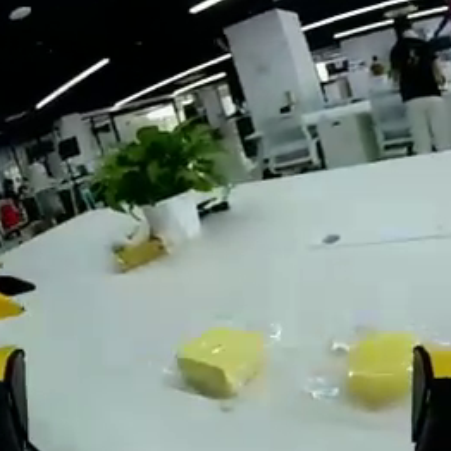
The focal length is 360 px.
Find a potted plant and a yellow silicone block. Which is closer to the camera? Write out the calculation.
Potted plant: at (148, 178), depth: about 87.8 cm
Yellow silicone block: at (217, 364), depth: about 37.5 cm
Depths: 37.5 < 87.8
Closer: yellow silicone block
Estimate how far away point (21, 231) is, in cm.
570.0
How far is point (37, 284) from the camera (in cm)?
100.0
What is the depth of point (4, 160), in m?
5.520
